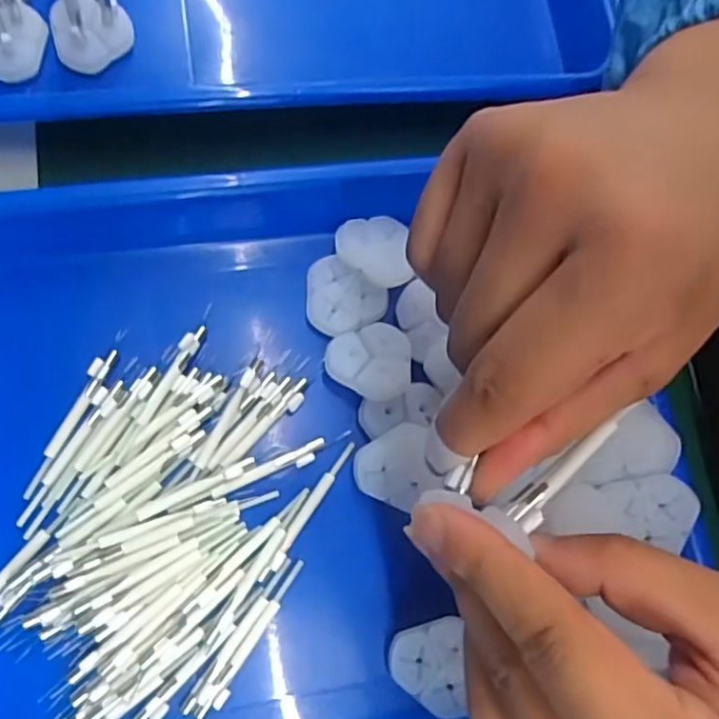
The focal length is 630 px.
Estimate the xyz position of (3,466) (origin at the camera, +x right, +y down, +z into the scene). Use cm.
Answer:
(-15.5, 4.6, 25.2)

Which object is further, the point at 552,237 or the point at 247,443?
the point at 247,443

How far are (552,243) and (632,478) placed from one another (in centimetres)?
14.0

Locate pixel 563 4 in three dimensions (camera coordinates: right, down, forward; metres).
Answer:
(0.158, -0.281, 0.572)

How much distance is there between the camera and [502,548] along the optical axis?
0.174m

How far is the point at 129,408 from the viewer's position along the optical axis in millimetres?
249

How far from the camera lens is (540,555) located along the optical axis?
188 millimetres

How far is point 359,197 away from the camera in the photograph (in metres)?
0.295

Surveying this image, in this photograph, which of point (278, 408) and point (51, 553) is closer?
point (51, 553)

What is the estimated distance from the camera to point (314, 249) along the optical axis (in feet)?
0.998

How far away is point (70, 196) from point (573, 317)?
201 millimetres

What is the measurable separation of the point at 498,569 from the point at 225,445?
12.9 centimetres

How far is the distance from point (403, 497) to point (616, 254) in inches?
5.34

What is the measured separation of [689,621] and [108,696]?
192mm

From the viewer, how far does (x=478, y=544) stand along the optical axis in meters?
0.174

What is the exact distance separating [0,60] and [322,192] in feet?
0.526

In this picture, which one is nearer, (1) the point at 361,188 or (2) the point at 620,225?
(2) the point at 620,225

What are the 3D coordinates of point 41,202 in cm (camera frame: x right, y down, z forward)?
(-13.1, -6.5, 25.2)

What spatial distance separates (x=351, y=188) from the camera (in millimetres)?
291

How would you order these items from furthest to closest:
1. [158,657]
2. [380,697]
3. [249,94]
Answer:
[249,94]
[380,697]
[158,657]

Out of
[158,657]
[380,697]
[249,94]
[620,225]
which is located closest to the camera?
[620,225]

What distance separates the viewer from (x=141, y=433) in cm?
24.4

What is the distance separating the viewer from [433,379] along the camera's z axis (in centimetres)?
27.8
